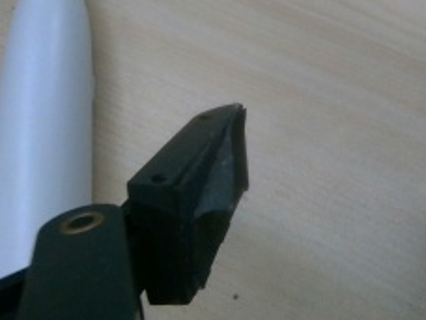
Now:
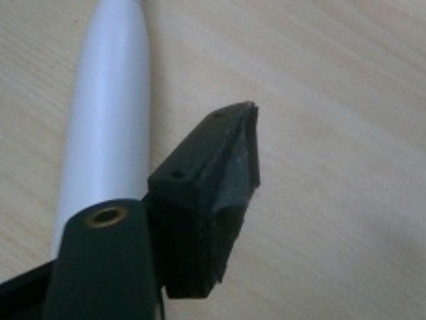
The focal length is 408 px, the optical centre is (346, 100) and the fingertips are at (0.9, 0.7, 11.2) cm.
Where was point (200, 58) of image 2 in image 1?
[147, 31]
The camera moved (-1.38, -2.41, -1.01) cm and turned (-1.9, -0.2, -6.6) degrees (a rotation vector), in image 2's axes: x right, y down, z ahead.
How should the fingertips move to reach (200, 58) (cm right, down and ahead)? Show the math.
Match in image 1: (147, 31)
Lens distortion: small
With the camera's turn undone = (147, 31) rotated by (1.9, 0.2, 6.6) degrees = (157, -5)
Parallax in y = -5 - 58 = -63 px
Pixels from centre = -5 - 100 = -105 px
Depth = (focal length * move down - pixels from centre * move ahead) / parallax = (408 * (-2.41) - (-105) * (-1.01)) / (-63) = (-983.28 - 106.05) / (-63) = -1089.33 / (-63) = 17.3 cm
Right of the camera = (x - centre x) * depth / focal length = (200 - 346) * 17.3 / 408 = -6.2 cm
Down from the camera = (y - centre y) * depth / focal length = (58 - 100) * 17.3 / 408 = -1.8 cm
Offset = (right, down, depth) - fingertips = (-6.2, -1.8, 17.3) - (0.9, 0.7, 11.2) = (-7.1, -2.5, 6.1) cm
Would the fingertips close on that exact spot? no
